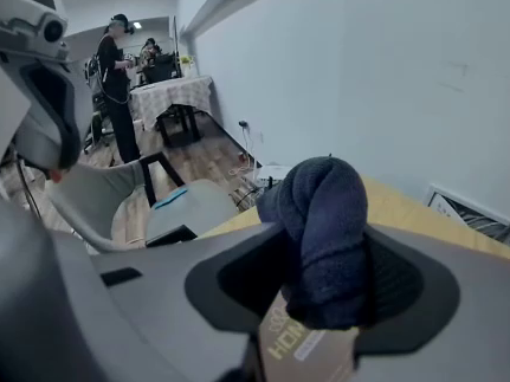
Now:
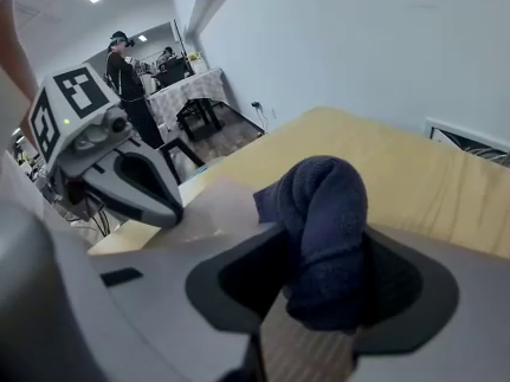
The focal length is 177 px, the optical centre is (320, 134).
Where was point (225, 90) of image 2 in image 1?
[211, 101]
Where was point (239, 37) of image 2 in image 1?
[241, 53]
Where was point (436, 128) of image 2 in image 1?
[438, 193]
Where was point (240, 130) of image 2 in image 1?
[220, 145]
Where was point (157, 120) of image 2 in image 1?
[134, 115]
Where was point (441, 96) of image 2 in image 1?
[450, 168]
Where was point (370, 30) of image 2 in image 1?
[395, 93]
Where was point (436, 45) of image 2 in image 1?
[455, 124]
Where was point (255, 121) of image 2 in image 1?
[238, 139]
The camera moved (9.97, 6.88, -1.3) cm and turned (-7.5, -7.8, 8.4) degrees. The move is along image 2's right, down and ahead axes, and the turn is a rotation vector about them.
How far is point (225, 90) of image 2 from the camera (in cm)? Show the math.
Match in image 1: (211, 101)
Lens distortion: too large to triangulate
Estimated depth ≈ 235.8 cm
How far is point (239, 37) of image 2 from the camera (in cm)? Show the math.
Match in image 1: (241, 53)
Lens distortion: too large to triangulate
Estimated depth ≈ 119.1 cm
